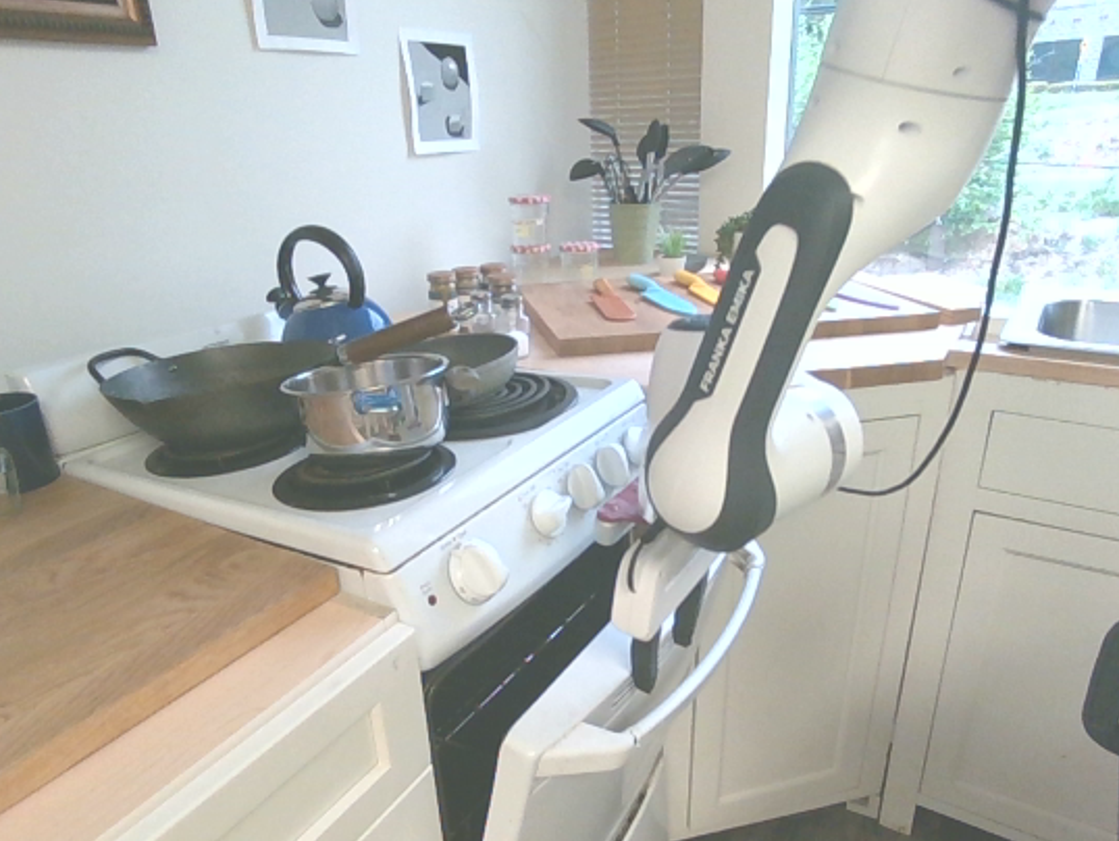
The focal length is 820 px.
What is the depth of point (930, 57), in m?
0.454
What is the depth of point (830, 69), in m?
0.496
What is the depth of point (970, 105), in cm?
46.5
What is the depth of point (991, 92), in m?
0.466
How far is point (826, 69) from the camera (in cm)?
50.2
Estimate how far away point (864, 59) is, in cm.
47.2
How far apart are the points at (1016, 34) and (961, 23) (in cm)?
3.3
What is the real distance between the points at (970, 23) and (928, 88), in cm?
3.5
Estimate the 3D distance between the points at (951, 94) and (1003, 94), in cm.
4.2
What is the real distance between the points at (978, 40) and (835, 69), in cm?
7.6
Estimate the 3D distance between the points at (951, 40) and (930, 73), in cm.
1.8
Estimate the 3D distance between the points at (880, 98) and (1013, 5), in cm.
7.8
